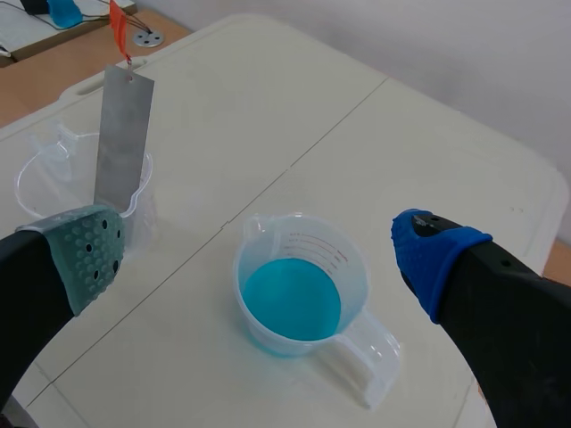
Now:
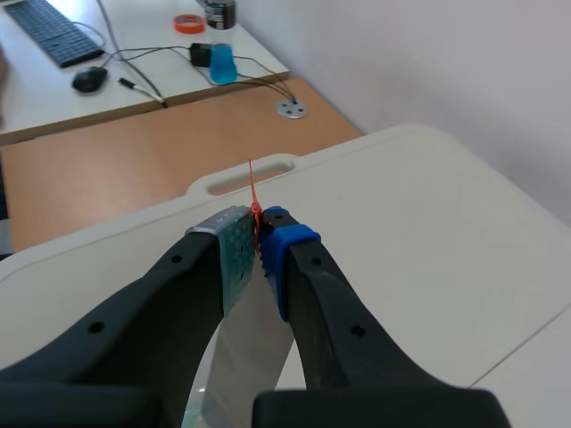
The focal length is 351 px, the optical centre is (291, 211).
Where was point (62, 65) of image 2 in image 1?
out of view
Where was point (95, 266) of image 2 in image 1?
out of view
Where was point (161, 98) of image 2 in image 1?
[8, 52]
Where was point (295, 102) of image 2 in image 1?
[150, 32]
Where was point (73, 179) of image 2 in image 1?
out of view
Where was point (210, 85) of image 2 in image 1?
[56, 30]
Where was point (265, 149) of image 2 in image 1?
hidden
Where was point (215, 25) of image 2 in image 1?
out of view
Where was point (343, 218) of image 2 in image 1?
[194, 88]
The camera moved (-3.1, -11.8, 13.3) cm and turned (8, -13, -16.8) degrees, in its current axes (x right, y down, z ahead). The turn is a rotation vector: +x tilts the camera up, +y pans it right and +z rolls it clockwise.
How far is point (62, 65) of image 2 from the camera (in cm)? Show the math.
In image 1: out of view, so can't triangulate
Estimated depth ≈ 83.2 cm
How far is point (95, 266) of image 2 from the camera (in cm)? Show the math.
In image 1: out of view, so can't triangulate
Estimated depth ≈ 29.1 cm
